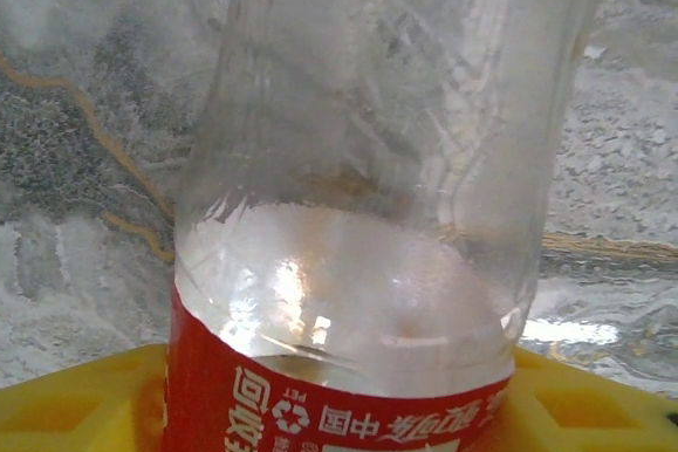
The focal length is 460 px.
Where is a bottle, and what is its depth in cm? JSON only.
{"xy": [362, 205], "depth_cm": 11.4}
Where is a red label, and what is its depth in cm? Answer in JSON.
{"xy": [241, 417], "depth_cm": 5.9}
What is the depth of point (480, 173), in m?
0.112
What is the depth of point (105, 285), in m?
0.121
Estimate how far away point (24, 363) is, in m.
0.128
